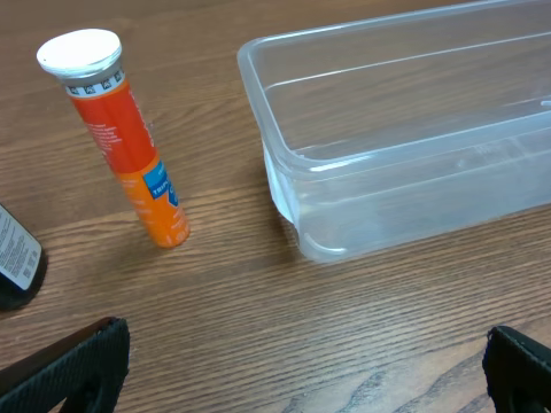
Where in the image can you see an orange tube? If something is missing from the image, reply "absent".
Answer:
125,149
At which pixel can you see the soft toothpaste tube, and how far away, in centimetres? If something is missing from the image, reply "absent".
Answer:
absent
